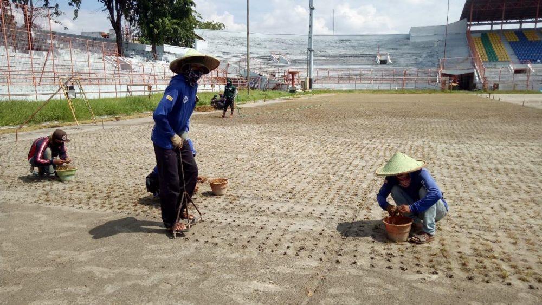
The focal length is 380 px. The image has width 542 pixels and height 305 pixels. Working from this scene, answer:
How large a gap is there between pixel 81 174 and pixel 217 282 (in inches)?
191

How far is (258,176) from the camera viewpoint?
262 inches

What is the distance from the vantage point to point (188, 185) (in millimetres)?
4445

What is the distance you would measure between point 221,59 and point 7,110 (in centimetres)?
4330

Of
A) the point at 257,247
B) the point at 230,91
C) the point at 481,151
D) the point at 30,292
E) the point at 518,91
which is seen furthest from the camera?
the point at 518,91

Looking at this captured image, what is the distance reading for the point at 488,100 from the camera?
2769 centimetres

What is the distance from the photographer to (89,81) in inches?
956

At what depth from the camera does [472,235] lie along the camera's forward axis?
4.05 metres

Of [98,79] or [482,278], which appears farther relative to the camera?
[98,79]

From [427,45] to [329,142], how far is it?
53955 mm

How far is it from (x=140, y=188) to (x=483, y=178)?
18.5 feet

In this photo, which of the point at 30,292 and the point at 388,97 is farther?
the point at 388,97

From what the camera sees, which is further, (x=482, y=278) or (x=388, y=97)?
(x=388, y=97)

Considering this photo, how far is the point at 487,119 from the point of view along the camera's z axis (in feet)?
48.9

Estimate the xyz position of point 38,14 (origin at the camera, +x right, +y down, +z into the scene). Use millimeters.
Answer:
(-12781, -7559, 20859)

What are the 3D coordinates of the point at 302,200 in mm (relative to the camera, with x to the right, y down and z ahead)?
(440, 673, 5359)

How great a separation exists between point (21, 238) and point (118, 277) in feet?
5.32

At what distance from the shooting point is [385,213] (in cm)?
483

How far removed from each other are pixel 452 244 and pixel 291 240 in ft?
5.38

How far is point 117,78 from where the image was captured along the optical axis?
88.9 feet

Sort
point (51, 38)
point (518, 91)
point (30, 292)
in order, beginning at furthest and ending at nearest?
point (518, 91), point (51, 38), point (30, 292)

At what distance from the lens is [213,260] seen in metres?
3.61

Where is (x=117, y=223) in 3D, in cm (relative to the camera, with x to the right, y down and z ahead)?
(-185, 85, 457)
